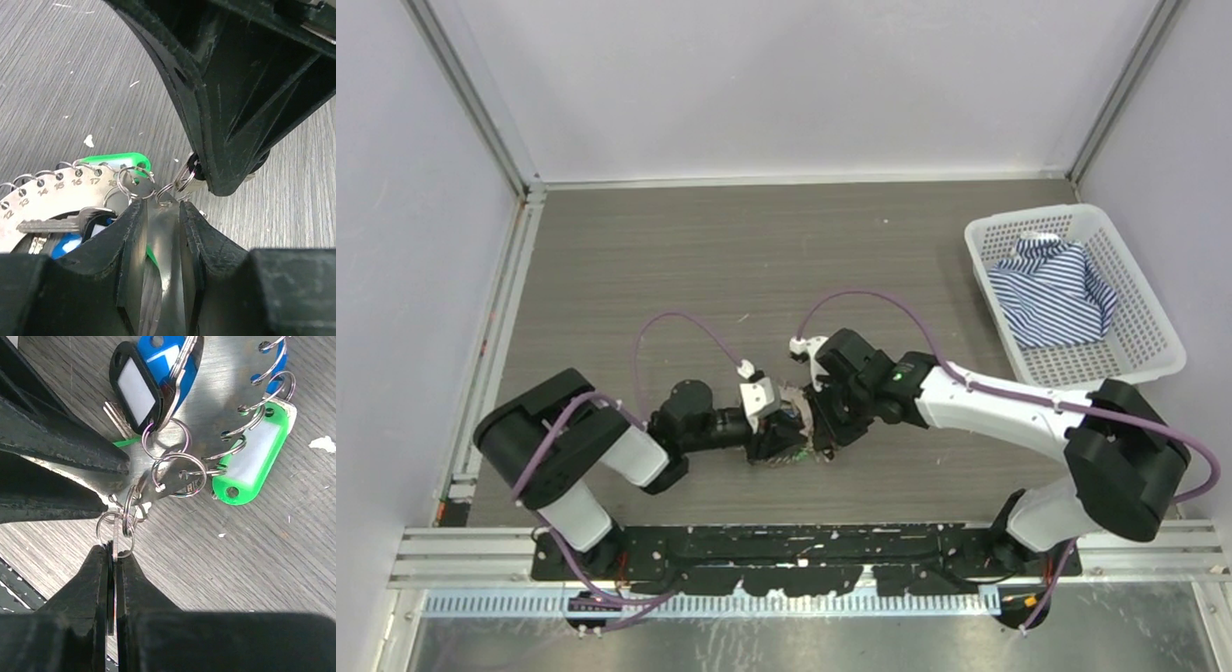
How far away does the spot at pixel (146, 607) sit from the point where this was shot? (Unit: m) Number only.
0.082
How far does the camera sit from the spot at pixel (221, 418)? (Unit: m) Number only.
0.162
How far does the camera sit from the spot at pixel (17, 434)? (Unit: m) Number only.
0.092
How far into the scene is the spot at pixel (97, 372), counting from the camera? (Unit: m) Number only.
0.166
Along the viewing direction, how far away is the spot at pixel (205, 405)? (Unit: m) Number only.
0.162
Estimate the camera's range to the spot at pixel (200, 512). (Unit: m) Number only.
0.182
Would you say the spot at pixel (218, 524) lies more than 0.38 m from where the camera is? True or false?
False
